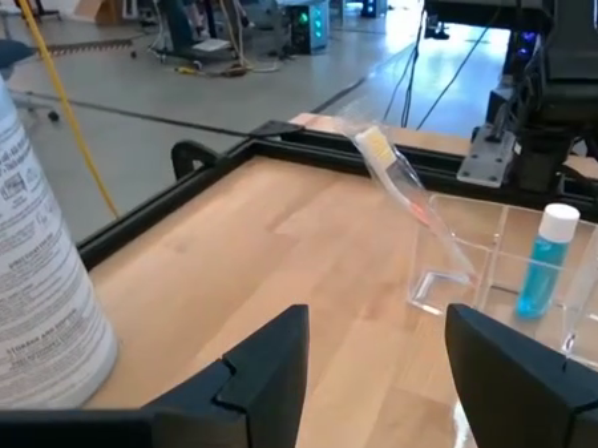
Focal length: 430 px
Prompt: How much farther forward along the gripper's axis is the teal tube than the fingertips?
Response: 19 cm

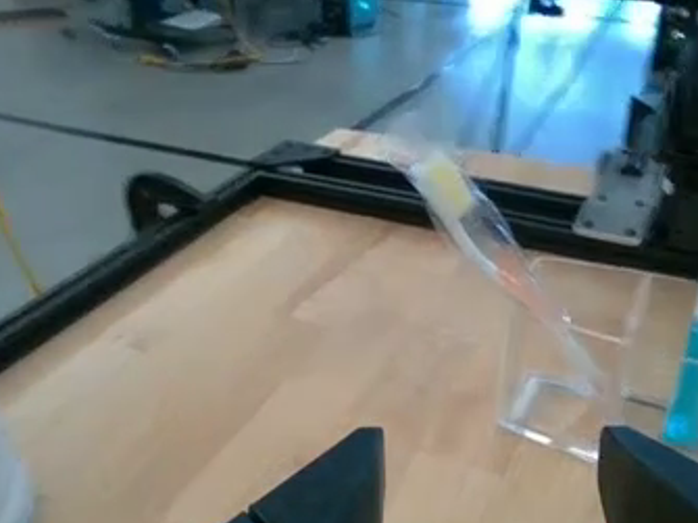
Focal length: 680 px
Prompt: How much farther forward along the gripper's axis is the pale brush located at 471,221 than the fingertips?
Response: 19 cm

